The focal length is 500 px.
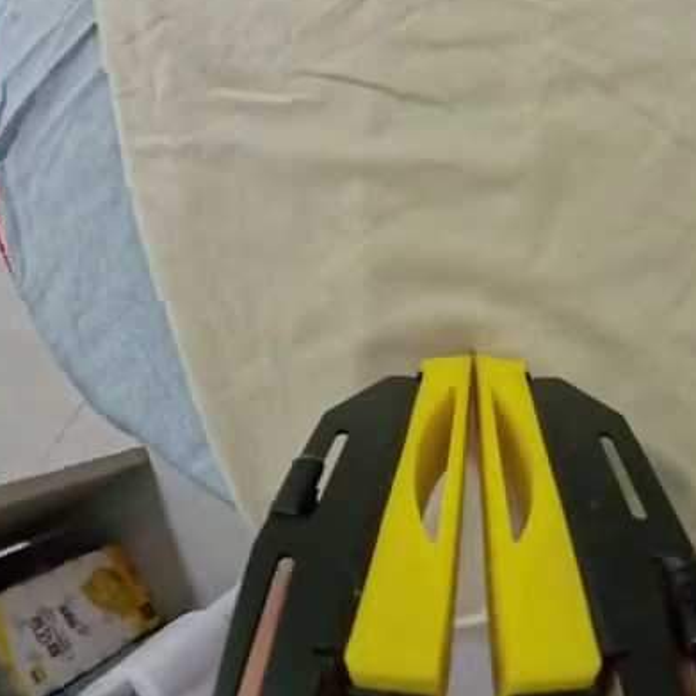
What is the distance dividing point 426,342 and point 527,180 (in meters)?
0.078

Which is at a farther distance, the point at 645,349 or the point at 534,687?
the point at 645,349

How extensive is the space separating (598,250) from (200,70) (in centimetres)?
23.1

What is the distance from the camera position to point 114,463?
1.417 meters

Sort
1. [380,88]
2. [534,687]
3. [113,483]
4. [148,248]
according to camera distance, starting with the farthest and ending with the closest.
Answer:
[113,483]
[148,248]
[380,88]
[534,687]

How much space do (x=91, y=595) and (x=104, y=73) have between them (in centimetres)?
163.9

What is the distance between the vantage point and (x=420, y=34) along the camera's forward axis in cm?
20.6

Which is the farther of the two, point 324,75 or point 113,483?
point 113,483

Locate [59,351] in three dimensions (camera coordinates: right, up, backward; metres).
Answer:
(-0.191, 0.000, -0.310)

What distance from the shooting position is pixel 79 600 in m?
1.395

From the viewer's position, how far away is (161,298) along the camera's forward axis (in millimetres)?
269

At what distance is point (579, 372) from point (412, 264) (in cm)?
8.2

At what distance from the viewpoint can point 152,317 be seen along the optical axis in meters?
0.272

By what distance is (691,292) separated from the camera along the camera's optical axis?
0.161 meters

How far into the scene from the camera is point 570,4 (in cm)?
17.7

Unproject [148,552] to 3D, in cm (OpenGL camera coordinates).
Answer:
(-70.3, -66.8, -159.0)

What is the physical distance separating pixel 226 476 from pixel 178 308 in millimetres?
89

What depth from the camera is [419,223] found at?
8.11 inches

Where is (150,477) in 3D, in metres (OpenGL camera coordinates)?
(-0.649, -0.401, -1.557)

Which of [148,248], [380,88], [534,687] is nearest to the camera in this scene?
[534,687]

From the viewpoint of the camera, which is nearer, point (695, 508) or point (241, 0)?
point (695, 508)

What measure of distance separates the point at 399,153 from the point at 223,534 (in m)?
1.449

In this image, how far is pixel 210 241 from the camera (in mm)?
252
